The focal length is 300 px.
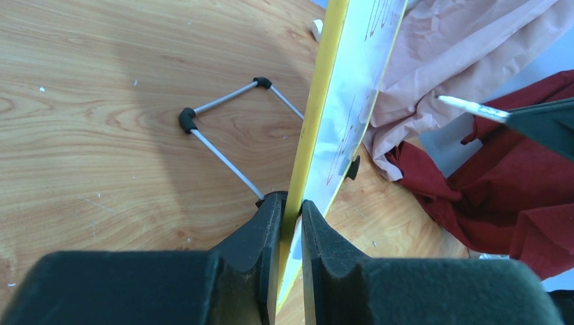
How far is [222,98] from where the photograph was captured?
0.998ft

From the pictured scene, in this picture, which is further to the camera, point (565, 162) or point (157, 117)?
point (565, 162)

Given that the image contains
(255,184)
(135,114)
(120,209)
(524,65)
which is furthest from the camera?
(524,65)

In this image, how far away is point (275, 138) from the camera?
337mm

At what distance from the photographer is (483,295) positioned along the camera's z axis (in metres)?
0.031

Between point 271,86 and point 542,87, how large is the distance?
22.69 inches

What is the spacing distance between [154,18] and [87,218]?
8.37 inches

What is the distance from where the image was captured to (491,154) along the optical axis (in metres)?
0.618

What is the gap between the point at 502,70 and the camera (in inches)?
15.64

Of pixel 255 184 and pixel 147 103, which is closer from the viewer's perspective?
pixel 147 103

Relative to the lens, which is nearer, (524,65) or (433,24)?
(524,65)

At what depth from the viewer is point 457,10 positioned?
501 millimetres

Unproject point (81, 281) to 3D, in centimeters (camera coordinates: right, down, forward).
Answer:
(-2.2, 1.3, 3.2)

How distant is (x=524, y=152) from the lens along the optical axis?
0.520 m

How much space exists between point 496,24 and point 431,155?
0.389m

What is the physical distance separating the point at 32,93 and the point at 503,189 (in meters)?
0.640

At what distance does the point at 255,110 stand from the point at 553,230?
1.389 ft

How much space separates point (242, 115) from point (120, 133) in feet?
0.422

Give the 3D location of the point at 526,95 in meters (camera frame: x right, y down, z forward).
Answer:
(0.485, -0.136, 0.598)

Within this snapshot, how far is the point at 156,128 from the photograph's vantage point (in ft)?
0.778

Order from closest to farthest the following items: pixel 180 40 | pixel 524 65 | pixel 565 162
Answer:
pixel 180 40 → pixel 524 65 → pixel 565 162

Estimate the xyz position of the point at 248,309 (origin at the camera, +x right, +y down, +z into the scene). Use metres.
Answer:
(-0.007, 0.026, 0.053)

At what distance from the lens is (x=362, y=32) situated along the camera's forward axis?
0.132 metres
